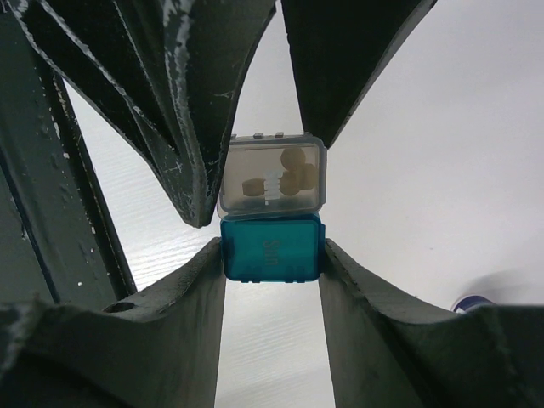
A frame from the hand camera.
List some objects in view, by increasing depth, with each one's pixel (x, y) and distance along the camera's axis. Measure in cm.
- tan pill: [291, 158], 11.9 cm
- tan pill: [308, 174], 12.1 cm
- tan pill: [289, 185], 12.2 cm
- tan pill: [254, 187], 12.2 cm

